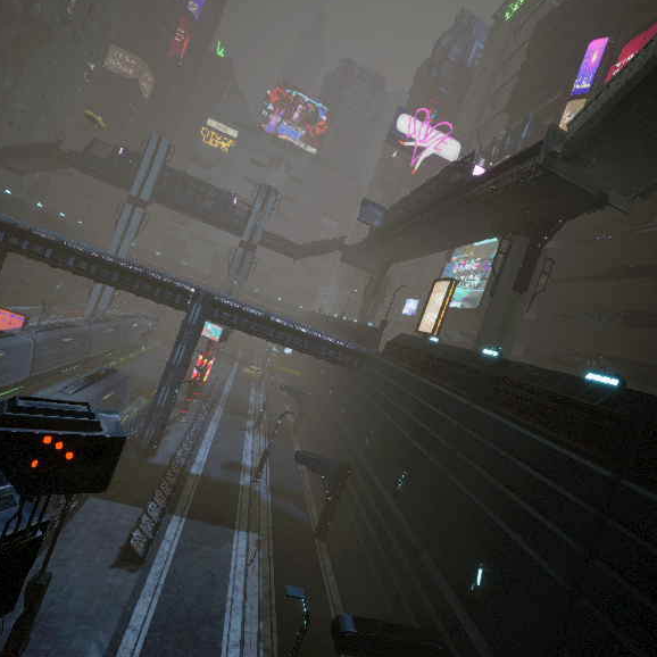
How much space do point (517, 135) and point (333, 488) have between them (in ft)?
132

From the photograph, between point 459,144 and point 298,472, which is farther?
point 459,144

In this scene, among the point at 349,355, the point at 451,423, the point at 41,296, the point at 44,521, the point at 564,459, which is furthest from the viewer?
the point at 41,296

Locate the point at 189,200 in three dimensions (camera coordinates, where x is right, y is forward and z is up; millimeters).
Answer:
(-17930, 47267, 16577)

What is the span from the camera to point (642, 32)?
24.3 metres

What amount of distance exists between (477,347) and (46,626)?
21.2 meters

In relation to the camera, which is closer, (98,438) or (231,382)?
(98,438)

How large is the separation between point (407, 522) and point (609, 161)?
18.1m

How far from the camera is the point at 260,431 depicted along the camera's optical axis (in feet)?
125

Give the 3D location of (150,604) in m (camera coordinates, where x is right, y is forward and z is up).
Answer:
(-7.04, 14.89, -10.94)

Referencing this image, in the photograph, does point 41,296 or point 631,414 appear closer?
point 631,414

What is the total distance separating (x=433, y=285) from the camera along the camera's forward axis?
24650 millimetres

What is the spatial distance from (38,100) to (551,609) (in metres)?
87.9

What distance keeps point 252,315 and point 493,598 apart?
20.1 meters

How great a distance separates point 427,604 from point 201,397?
112ft

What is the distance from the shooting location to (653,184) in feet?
51.6

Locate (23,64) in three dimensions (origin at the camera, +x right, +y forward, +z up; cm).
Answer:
(-5320, 6424, 4622)

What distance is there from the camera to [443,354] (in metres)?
18.4

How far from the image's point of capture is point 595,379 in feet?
38.4

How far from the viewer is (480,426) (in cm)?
1315

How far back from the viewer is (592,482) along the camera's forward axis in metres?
8.72

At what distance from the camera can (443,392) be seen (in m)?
16.1

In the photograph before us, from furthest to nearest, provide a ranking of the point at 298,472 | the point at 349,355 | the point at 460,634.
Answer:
the point at 298,472 > the point at 349,355 > the point at 460,634
